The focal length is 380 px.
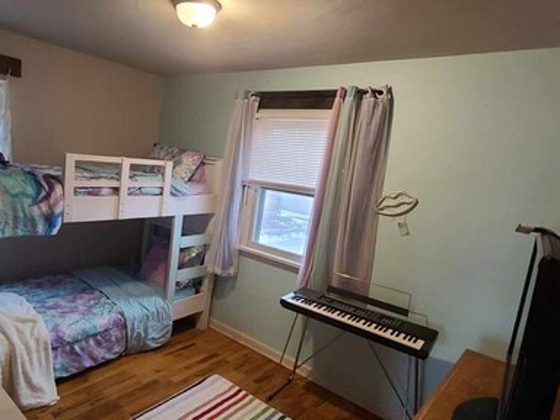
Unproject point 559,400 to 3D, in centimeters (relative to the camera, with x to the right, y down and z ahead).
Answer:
(38, 27, 61)

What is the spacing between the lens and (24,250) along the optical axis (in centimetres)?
253

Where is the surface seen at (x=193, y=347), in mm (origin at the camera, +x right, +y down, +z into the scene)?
(-672, 1052, 2807)

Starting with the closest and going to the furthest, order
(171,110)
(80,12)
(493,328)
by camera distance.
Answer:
(80,12)
(493,328)
(171,110)

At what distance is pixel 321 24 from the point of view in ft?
6.02

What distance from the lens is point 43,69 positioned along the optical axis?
7.97ft

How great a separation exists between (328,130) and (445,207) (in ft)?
2.59

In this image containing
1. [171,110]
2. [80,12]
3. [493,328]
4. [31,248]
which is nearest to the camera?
[80,12]

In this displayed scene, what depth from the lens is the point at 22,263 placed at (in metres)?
2.54

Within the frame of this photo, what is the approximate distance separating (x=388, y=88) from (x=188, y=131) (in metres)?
1.64

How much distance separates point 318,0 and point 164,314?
2202 millimetres

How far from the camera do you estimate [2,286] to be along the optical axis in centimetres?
232

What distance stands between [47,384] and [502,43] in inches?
113

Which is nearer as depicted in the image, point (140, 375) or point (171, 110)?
point (140, 375)

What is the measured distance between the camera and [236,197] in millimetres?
2875

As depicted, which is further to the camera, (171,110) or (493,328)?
(171,110)

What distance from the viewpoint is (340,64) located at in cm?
251

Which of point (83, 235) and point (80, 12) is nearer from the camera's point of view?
point (80, 12)

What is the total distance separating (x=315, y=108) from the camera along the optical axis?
2.58 metres

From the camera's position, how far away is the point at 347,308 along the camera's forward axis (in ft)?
7.61

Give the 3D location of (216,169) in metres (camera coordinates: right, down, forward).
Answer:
(-0.51, -0.32, 2.92)

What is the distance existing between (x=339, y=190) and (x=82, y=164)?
1.66 m

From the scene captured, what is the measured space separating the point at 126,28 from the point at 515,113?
2.06 meters
